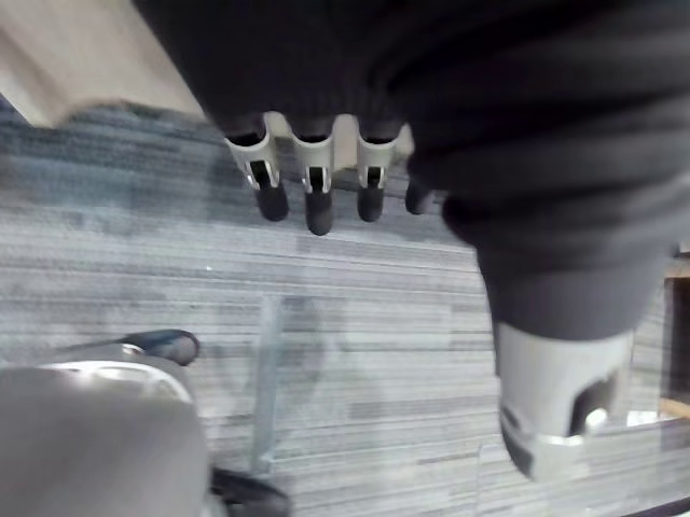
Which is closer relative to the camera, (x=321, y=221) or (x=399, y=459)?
(x=321, y=221)

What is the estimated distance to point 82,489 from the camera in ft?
0.410

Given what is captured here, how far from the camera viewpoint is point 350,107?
7.8 centimetres

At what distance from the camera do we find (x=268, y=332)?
562mm

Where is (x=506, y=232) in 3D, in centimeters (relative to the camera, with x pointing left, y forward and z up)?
(-2.7, 5.9, 0.6)

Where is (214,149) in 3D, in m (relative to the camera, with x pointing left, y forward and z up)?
(0.231, 0.539, 0.195)

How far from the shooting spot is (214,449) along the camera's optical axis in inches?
20.79

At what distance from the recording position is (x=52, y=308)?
0.461m

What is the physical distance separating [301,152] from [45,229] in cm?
52.4

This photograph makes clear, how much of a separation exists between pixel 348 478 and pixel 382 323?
0.957ft

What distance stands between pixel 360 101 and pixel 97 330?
56.7cm

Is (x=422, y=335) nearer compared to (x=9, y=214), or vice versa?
(x=9, y=214)

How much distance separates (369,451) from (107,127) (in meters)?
0.700

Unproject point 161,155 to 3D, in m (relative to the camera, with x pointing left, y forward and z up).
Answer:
(0.303, 0.514, 0.176)

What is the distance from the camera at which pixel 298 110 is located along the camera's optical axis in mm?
82

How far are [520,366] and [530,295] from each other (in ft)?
0.053

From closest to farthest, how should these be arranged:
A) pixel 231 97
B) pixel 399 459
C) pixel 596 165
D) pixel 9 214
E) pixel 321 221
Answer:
pixel 596 165 < pixel 231 97 < pixel 321 221 < pixel 9 214 < pixel 399 459

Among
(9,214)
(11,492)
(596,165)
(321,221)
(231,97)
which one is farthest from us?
(9,214)

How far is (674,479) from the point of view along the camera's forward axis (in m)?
0.966

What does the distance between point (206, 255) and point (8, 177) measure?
27.5cm

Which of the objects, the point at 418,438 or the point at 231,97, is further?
the point at 418,438

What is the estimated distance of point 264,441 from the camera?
55.6 cm

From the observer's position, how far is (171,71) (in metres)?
0.242
